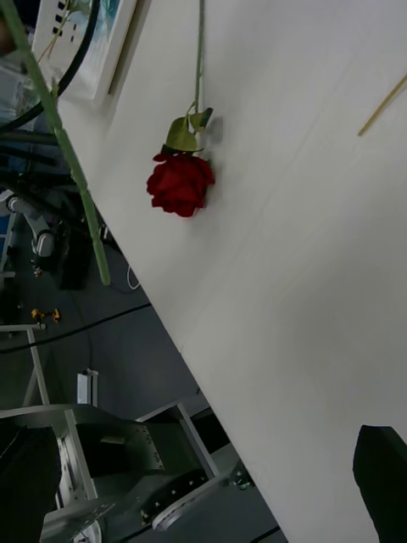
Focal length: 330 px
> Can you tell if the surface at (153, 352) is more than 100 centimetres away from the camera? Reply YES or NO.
YES.
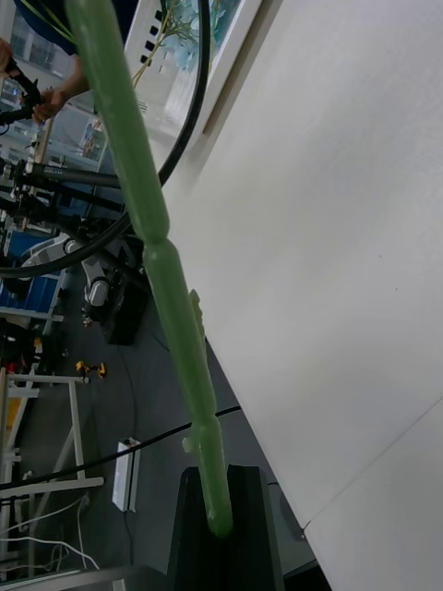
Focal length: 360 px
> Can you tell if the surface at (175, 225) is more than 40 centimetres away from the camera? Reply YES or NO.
YES.
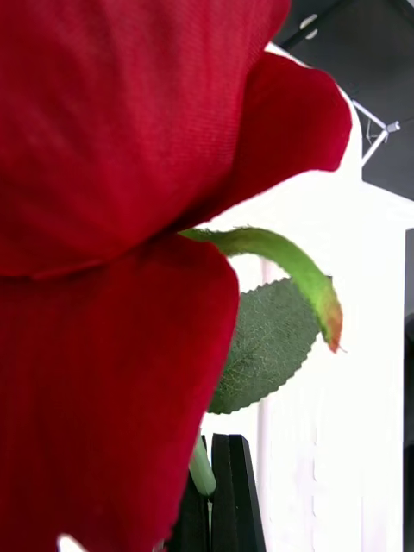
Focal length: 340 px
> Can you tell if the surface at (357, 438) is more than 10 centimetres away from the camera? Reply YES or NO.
YES.
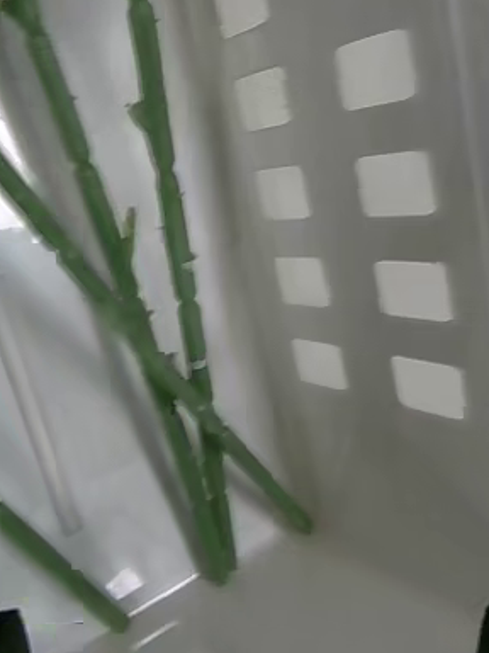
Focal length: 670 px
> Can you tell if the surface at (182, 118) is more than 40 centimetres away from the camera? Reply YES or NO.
NO.
